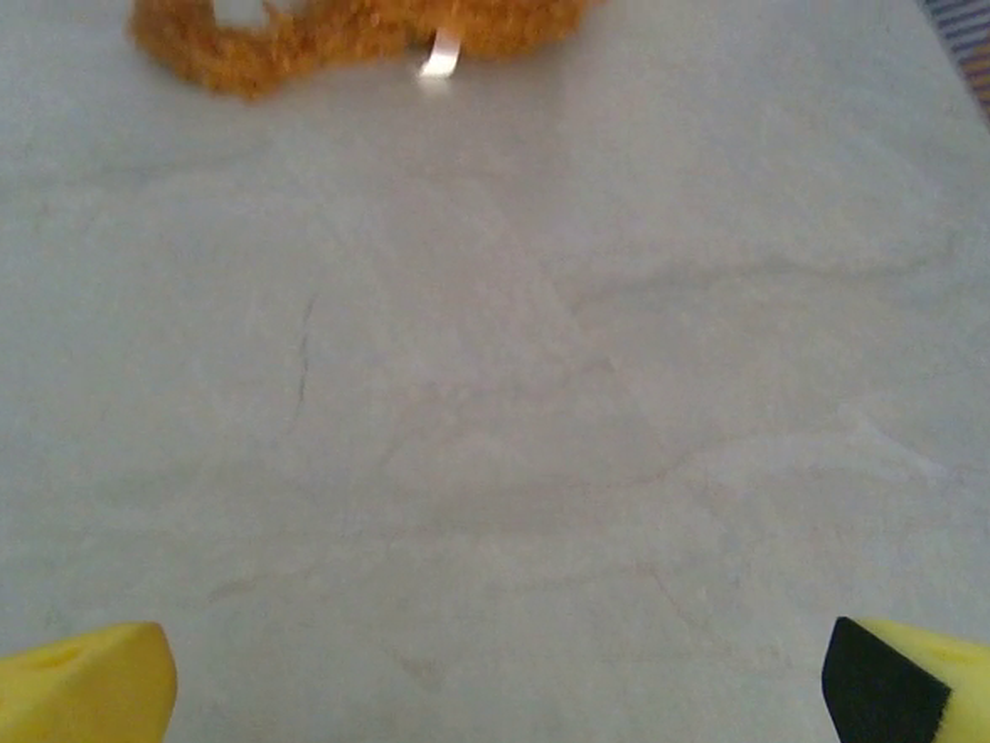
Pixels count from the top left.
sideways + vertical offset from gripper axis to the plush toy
8 centimetres left and 8 centimetres up
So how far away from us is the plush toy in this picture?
~23 centimetres
